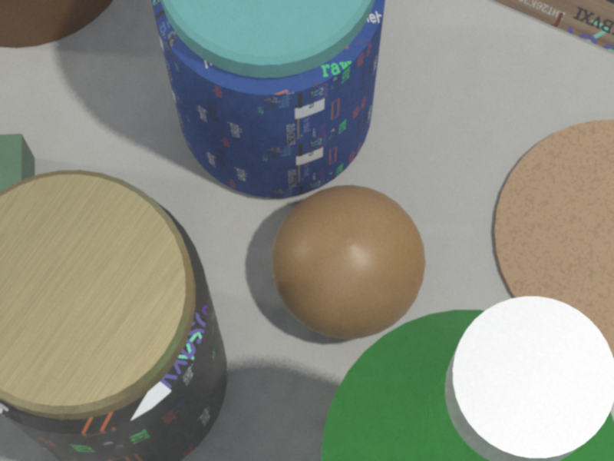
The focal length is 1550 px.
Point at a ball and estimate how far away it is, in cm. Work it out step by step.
Location: (348, 262)
Opposite edges: (293, 208), (402, 316)
Size in the image = sqrt((402 - 293)^2 + (316 - 208)^2) = 153 px
True size ≈ 5.6 cm
Distance = focal length * true size / size in the image = 1550 * 5.6 / 153 = 56.7 cm
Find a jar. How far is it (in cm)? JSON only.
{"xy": [104, 322], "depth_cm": 44.5}
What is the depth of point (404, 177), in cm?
61.1
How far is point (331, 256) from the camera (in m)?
0.55
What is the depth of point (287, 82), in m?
0.49
